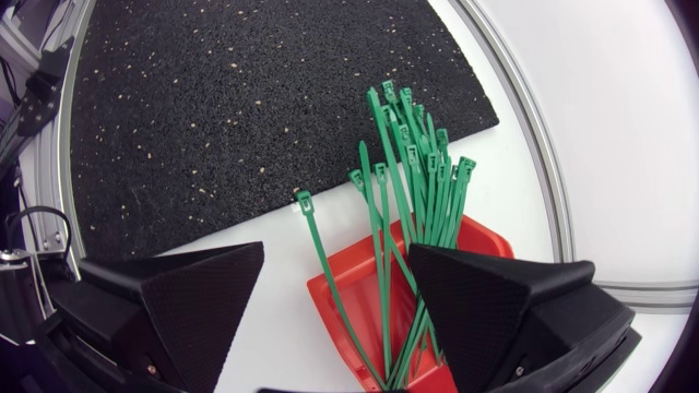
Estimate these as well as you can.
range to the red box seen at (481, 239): 17.4cm
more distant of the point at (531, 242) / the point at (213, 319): the point at (531, 242)
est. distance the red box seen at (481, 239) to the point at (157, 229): 29.9cm
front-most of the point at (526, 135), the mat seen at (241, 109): the mat seen at (241, 109)
